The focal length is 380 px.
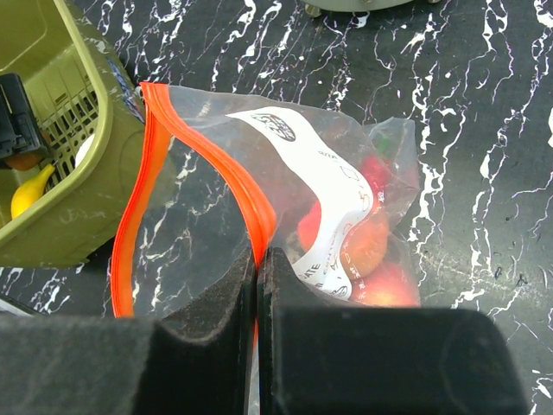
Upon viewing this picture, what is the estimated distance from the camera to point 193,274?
476 millimetres

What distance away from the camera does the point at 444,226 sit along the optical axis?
0.399 m

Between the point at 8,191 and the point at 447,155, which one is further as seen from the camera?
the point at 8,191

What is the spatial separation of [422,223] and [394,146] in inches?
3.79

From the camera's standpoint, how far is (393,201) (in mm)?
419

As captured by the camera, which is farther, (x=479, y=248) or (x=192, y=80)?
(x=192, y=80)

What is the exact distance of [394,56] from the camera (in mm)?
466

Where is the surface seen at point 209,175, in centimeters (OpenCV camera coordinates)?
(-9.0, -4.2, 50.5)

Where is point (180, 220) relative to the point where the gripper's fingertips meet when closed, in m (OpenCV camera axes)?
(-0.122, -0.001, 0.352)

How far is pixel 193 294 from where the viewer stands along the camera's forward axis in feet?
1.541

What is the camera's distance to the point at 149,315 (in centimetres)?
48.1

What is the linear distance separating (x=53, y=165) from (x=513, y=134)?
2.003 ft

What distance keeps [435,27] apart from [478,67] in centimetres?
7.6

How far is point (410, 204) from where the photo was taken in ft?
1.355

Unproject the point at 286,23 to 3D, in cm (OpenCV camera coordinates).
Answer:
(1.4, -25.9, 52.9)

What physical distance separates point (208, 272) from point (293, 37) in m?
0.339

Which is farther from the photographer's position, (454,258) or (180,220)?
(180,220)

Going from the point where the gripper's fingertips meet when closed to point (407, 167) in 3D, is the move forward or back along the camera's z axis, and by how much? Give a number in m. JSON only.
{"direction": "forward", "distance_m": 0.278}

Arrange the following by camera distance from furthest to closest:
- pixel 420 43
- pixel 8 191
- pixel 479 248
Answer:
pixel 8 191 > pixel 420 43 > pixel 479 248

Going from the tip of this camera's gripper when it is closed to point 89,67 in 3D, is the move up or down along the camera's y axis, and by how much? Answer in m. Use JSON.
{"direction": "up", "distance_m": 0.162}

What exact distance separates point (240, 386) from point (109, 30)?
704 millimetres

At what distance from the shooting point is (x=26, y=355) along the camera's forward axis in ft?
0.105

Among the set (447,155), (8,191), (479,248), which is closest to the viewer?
(479,248)

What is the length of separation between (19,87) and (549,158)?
24.22 inches

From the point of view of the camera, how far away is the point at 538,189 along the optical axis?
380 mm

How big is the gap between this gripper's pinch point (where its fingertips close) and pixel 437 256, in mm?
304

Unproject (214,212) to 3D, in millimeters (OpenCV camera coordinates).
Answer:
(-80, 6, 489)
